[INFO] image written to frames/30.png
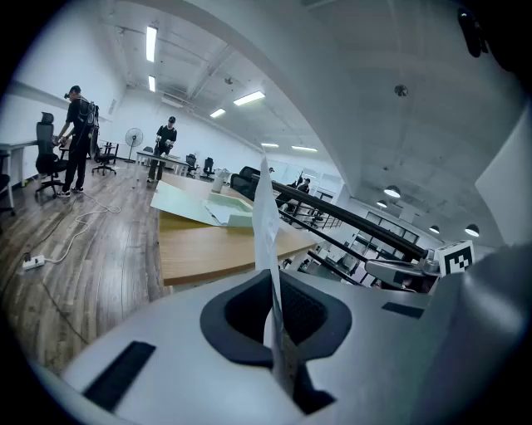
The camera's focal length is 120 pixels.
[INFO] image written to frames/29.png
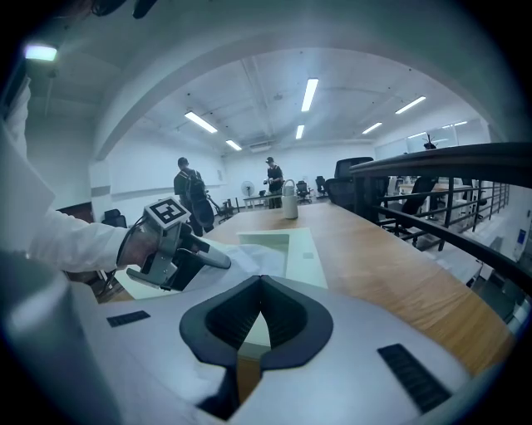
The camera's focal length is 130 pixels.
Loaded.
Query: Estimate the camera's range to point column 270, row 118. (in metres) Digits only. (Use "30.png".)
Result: 4.10
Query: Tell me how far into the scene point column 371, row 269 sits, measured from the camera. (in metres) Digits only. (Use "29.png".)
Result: 0.21
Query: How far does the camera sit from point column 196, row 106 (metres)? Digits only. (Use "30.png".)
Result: 3.69
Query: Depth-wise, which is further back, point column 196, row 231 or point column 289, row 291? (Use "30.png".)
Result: point column 196, row 231
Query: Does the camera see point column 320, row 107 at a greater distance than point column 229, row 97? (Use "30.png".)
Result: Nope.
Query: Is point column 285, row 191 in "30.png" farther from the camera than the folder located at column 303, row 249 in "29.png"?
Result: Yep.
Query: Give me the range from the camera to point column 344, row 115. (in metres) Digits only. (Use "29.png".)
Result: 3.45
